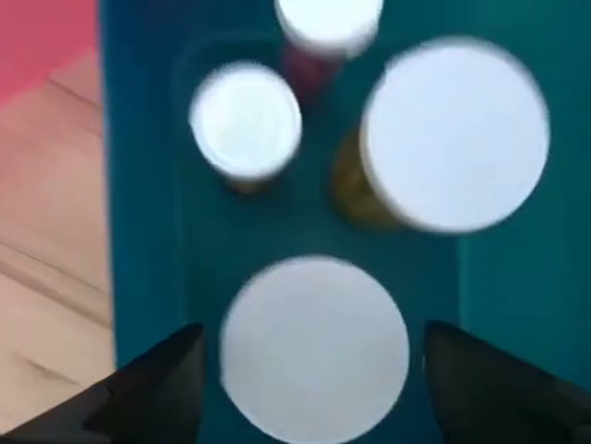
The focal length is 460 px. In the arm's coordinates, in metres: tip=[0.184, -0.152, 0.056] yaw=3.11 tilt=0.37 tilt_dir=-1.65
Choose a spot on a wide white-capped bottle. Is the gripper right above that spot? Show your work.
Wide white-capped bottle: at (314, 348)
Spot straight below the gripper: (306, 334)
Gap right in the picture ≈ 0.002 m
Gap up in the picture ≈ -0.003 m
Picture right, in the arm's axes = (cos(yaw), sin(yaw)) = (cos(3.11), sin(3.11)) = (-1.000, 0.032)
Picture up, in the arm's axes = (-sin(yaw), cos(yaw)) = (-0.032, -1.000)
Move = gap right × picture right + gap up × picture up = 0.002 × (-1.000, 0.032) + (-0.003) × (-0.032, -1.000) = (-0.002, 0.003) m
New position = tip + move = (0.184, -0.152) + (-0.002, 0.003) = (0.182, -0.149) m
Length of the move = √((-0.002)² + 0.003²) = 0.004 m
Lined up (within 0.02 m)? 0.004 < 0.02, so yes
